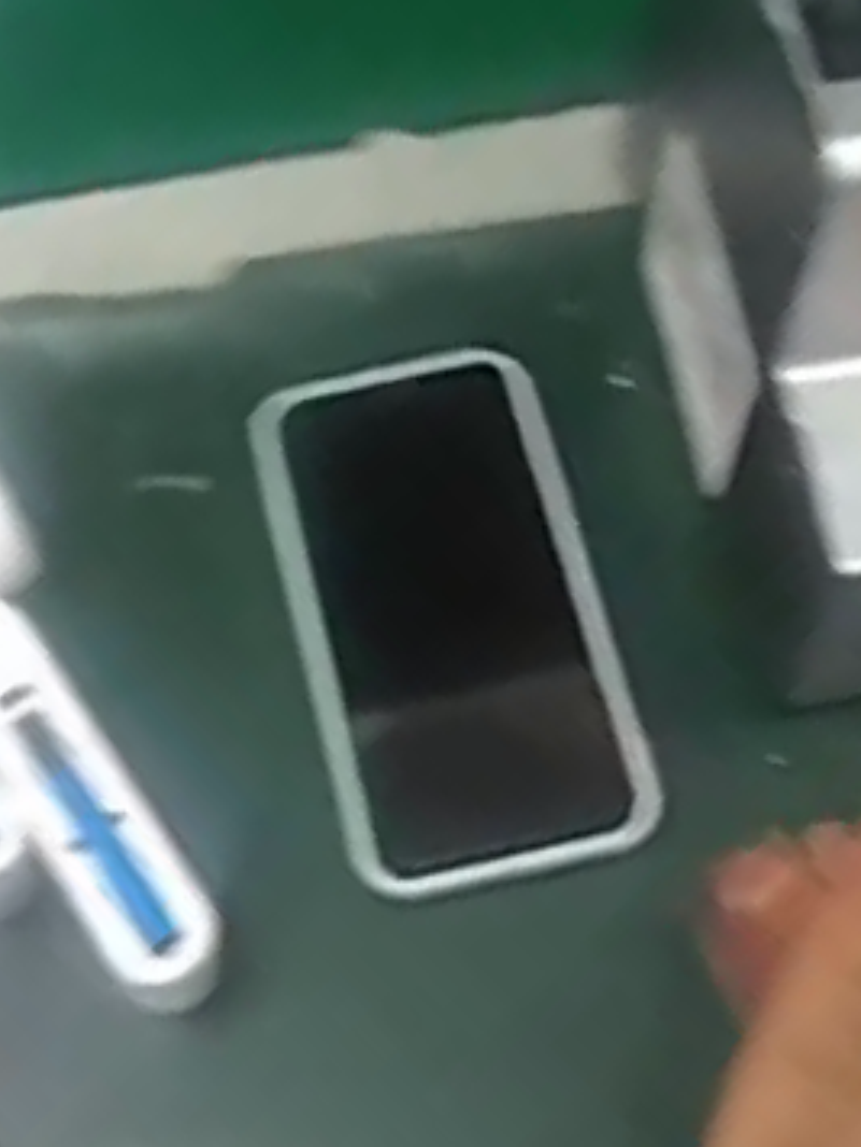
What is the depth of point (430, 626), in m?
0.465
